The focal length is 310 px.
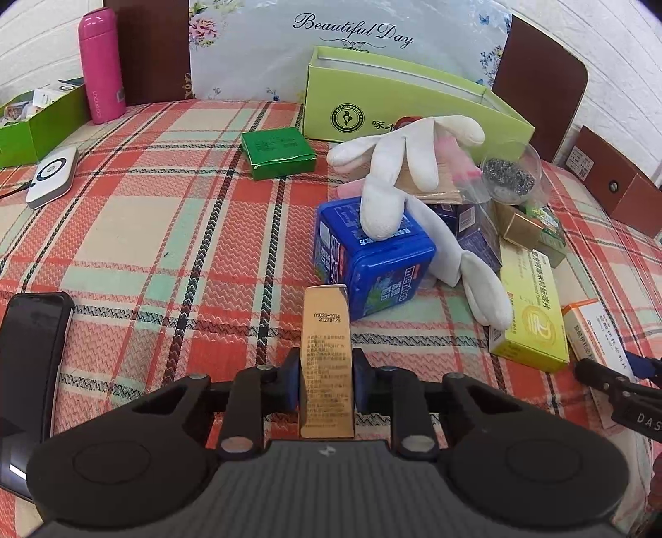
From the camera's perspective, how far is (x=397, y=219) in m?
0.159

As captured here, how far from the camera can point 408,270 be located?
16.8 centimetres

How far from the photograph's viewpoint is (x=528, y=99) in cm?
38.9

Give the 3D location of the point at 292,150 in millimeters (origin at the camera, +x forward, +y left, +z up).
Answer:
(271, 32, 122)

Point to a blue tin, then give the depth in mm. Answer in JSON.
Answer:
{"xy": [375, 265], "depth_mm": 154}

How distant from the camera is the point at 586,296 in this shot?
0.246 meters

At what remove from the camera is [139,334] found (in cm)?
15.8

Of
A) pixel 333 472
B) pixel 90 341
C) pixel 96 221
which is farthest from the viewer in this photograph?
pixel 96 221

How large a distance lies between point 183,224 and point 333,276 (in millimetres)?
130

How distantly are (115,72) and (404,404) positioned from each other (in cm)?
54.4

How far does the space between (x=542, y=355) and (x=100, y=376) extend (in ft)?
0.926

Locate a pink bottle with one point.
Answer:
(102, 66)

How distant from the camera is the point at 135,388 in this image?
13.7 cm

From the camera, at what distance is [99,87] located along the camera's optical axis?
299 millimetres

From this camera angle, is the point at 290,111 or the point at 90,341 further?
the point at 290,111

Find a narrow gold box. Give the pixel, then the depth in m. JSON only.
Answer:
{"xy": [327, 356], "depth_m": 0.124}

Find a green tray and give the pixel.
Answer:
(37, 124)

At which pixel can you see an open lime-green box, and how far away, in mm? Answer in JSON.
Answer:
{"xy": [414, 108], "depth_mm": 284}

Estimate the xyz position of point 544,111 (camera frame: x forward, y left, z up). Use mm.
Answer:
(399, -406, 315)

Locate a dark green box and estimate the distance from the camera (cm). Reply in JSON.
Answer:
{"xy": [278, 152], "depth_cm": 26.7}

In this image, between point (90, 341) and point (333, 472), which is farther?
point (90, 341)

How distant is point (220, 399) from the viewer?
0.093 m

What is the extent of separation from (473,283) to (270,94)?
1.353ft
